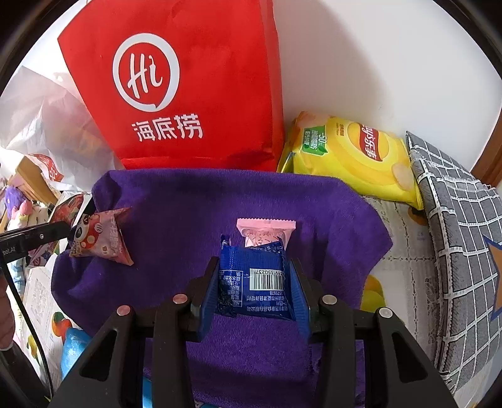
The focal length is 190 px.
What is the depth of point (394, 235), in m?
0.168
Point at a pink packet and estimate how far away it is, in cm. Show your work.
Location: (259, 231)
Opposite edges: (240, 232), (290, 234)
Span in pixels = √((290 - 240)² + (234 - 232)²) = 50 px
Physical span ≈ 4.5 cm
Distance from the camera = focal length × physical span / span in pixels = 190 × 4.5 / 50 = 17.1 cm
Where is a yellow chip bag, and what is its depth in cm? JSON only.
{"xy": [368, 159], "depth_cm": 18.4}
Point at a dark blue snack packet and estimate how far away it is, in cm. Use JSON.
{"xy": [255, 285], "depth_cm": 9.5}
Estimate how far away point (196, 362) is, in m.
0.122
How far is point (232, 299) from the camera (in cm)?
9.2
